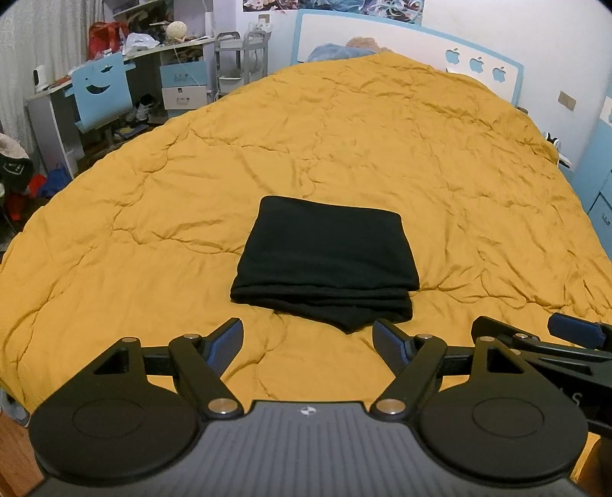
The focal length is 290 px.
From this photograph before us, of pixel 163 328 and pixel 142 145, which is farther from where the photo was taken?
pixel 142 145

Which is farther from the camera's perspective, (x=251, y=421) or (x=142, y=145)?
(x=142, y=145)

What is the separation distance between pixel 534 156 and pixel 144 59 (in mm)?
2706

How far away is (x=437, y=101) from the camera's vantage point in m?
1.150

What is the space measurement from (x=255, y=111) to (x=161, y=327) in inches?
32.71

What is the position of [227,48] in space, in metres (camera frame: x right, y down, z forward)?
(-0.541, -1.408, 1.506)

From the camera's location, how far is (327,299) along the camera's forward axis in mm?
322

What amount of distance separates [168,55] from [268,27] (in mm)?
816

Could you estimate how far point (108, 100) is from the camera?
1.303m

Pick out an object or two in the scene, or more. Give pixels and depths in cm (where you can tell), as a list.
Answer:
- black pants (325, 260)
- blue-and-white headboard (382, 34): 145.5 cm
- mustard-yellow quilt (344, 133)
- blue chair (101, 93): 124.1 cm

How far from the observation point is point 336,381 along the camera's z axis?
0.868ft

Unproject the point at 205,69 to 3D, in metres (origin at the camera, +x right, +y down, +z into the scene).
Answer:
(-0.735, -1.345, 1.646)

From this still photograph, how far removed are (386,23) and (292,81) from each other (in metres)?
1.047

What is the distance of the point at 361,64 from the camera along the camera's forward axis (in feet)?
4.107

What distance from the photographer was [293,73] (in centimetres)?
115.0

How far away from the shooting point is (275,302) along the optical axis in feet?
1.037

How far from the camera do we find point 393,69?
1259 millimetres

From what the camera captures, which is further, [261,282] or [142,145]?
[142,145]
